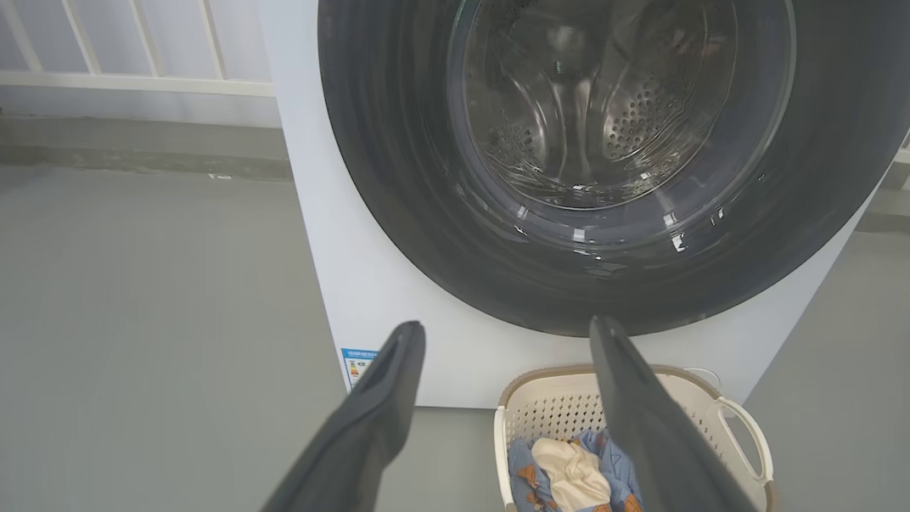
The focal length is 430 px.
**Question:** Measure the width of the cream-white cloth at (566, 462) from the image. I need it in cm. Just the number.
**Answer:** 6.2

